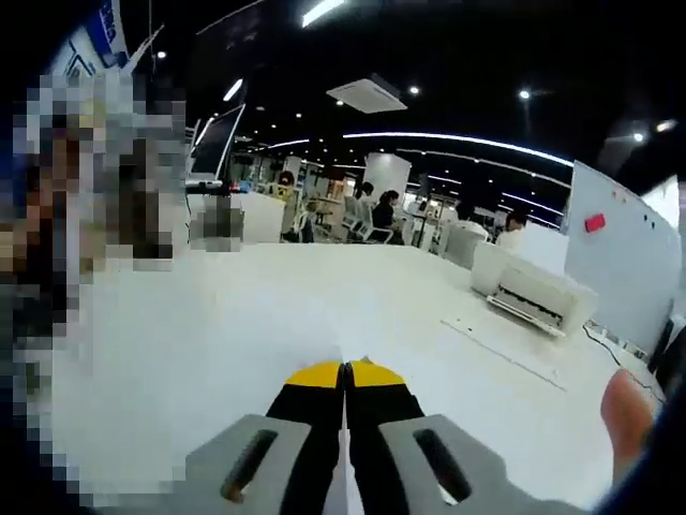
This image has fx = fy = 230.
Q1. please estimate depth for the white table at [214, 354]
Answer "NOT_FOUND" if you can't see it.
A1. 185 millimeters

